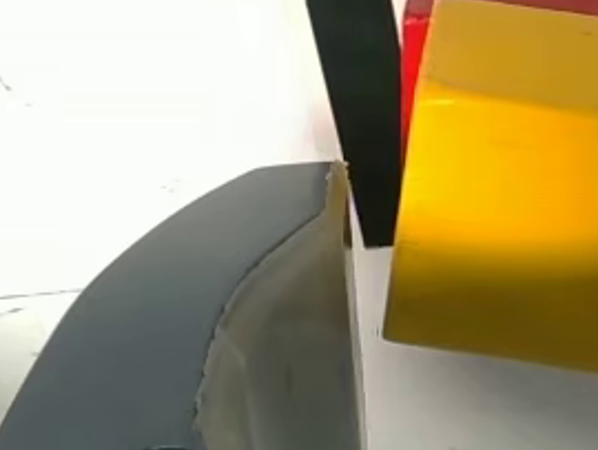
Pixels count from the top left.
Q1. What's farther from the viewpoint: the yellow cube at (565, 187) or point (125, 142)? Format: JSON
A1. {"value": "point (125, 142)"}

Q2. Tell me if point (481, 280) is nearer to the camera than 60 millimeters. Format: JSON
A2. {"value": false}

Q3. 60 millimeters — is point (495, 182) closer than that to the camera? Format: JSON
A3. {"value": false}

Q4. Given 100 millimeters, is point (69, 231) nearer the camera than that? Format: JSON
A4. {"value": false}

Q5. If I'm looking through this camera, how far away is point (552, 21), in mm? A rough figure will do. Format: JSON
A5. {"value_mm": 127}

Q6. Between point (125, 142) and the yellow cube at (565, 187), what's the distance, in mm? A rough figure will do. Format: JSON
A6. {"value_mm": 133}

